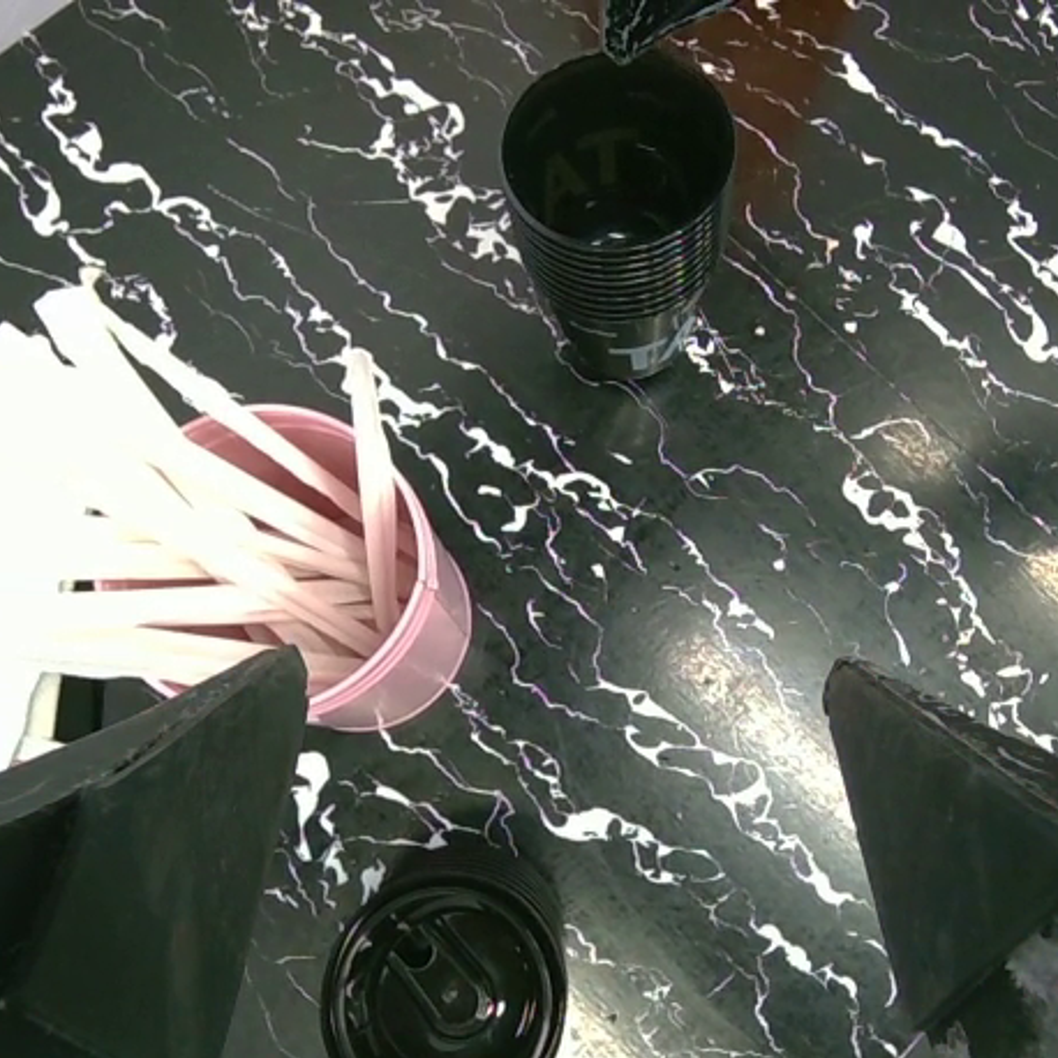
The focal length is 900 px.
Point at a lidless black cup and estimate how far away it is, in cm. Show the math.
Position in the image: (617, 151)
Endpoints: (511, 215), (726, 215)
Span in pixels = 726 - 511 = 215 px
Physical span ~ 8.3 cm
Depth = focal length * physical span / span in pixels = 900 * 8.3 / 215 = 34.7 cm
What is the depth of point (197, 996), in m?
0.11
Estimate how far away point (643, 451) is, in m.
0.46
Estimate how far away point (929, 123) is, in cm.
50.6
